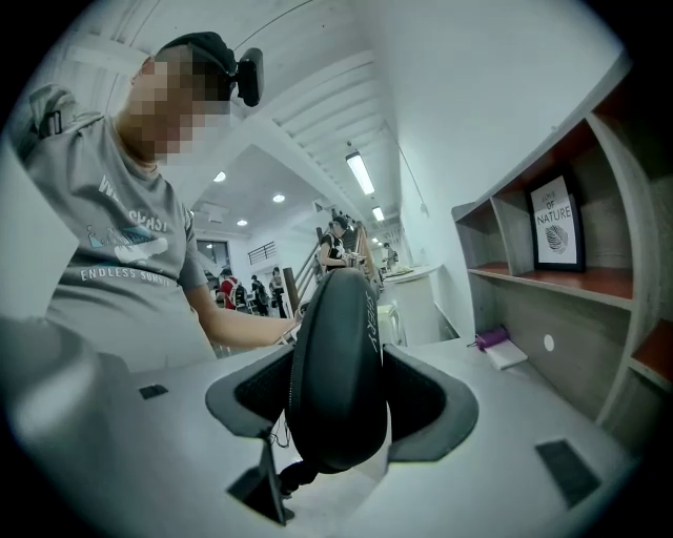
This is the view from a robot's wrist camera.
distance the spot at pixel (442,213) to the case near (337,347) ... 134.1 cm.
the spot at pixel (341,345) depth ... 8.4 cm.
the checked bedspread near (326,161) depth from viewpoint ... Not in this picture.
